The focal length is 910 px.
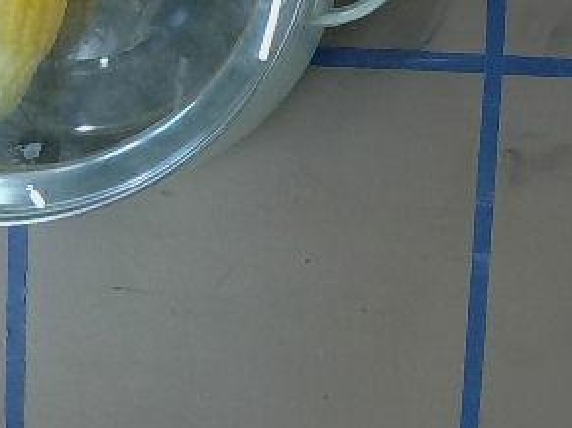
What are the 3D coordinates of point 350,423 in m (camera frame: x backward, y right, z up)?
(-0.503, 0.036, -0.112)

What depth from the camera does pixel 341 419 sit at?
50.3 centimetres

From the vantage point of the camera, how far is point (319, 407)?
1.651 ft

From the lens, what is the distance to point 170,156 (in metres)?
0.354

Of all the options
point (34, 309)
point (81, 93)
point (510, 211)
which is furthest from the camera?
point (34, 309)

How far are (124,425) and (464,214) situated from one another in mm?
214

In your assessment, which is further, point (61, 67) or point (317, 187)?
point (317, 187)

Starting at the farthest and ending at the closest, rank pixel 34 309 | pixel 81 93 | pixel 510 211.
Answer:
1. pixel 34 309
2. pixel 510 211
3. pixel 81 93

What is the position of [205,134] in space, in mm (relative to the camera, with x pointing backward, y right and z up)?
(-349, -30, 30)

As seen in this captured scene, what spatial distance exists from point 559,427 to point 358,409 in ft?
0.358

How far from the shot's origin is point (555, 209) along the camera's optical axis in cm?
46.8

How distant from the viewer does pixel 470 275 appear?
1.574ft

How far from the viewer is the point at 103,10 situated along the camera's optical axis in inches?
15.88

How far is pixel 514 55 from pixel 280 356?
202mm

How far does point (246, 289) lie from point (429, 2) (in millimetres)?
179

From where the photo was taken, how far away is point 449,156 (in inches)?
18.44

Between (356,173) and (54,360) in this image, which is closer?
(356,173)

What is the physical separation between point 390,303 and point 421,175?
7.1 centimetres

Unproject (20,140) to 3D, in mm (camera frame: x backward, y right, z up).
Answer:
(-393, -109, 31)

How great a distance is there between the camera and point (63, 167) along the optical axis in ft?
1.205

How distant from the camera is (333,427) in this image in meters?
0.505

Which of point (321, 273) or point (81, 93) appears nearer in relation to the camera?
point (81, 93)

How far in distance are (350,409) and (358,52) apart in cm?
19.2
